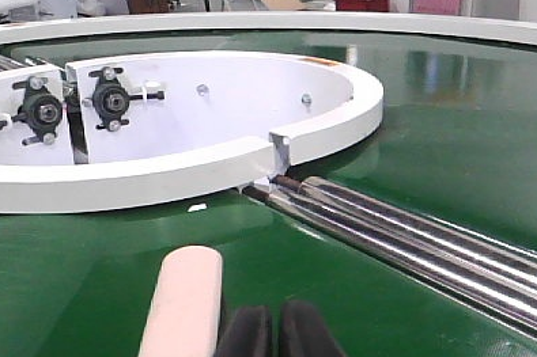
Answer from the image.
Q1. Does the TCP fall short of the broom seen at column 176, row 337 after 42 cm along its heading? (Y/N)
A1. N.

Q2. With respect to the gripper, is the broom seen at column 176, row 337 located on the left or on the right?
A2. Left.

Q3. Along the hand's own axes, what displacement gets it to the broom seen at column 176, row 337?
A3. Left by 4.5 cm, down by 11.9 cm and forward by 18.4 cm.

